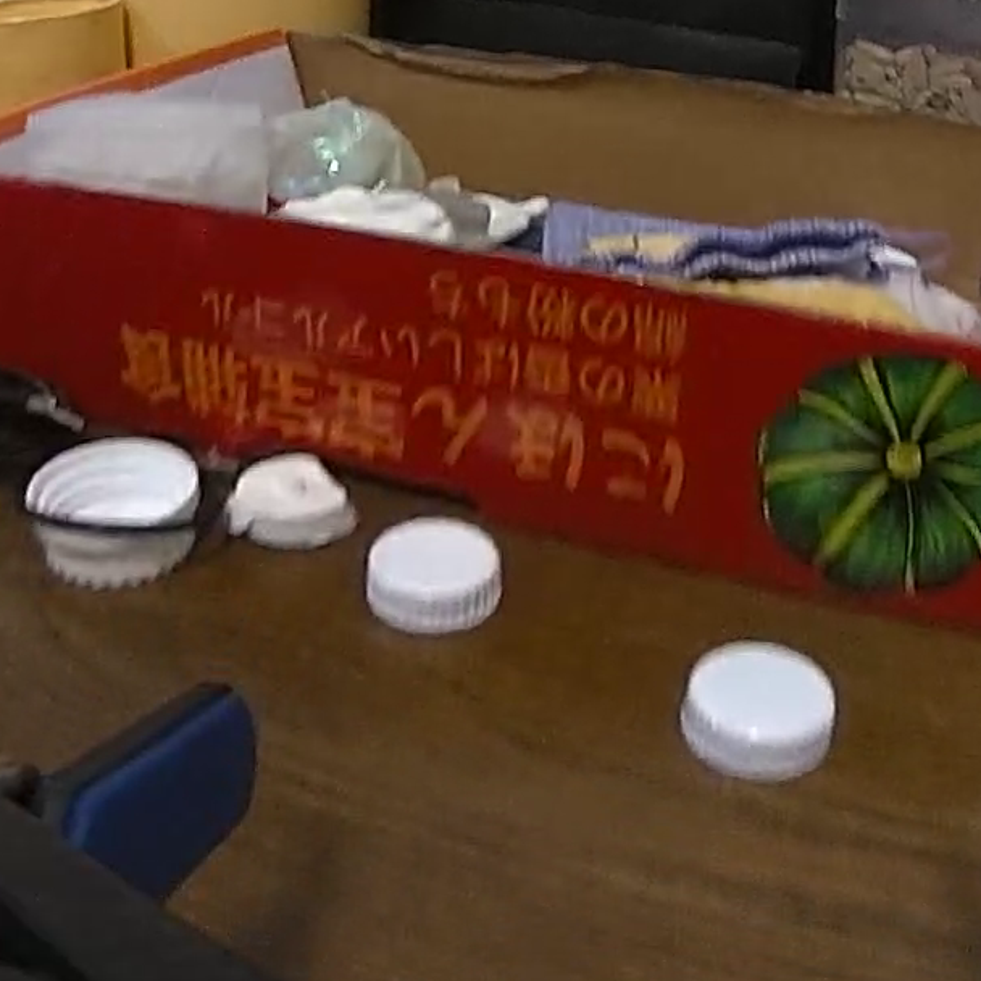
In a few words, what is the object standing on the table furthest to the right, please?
A white ridged screw cap
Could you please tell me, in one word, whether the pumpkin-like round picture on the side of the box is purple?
Green
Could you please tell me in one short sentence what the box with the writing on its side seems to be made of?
It seems to be made of cardboard.
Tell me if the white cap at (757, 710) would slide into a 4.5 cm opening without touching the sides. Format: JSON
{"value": true}
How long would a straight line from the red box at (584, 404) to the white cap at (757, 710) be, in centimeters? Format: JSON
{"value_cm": 7.9}
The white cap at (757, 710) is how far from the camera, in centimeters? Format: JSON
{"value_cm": 22.2}
